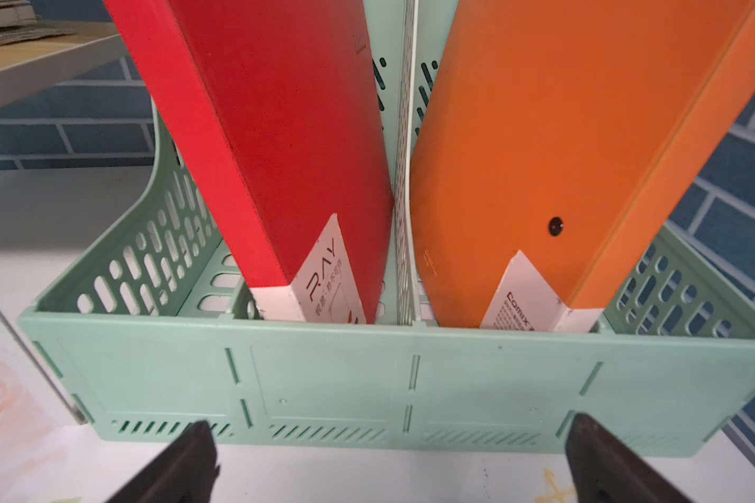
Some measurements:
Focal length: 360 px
Between the red folder at x=254, y=117 and the green file rack at x=364, y=383, which lies closer to the gripper fingers? I'd say the green file rack.
If the gripper moves 6 centimetres in the direction it points, is it still short of the orange folder at x=583, y=117, or not? Yes.
In the hand cam, gripper up or down to aim squarely at the orange folder at x=583, y=117? It's up.
Horizontally speaking, is the orange folder at x=583, y=117 right of the tool tip? Yes.
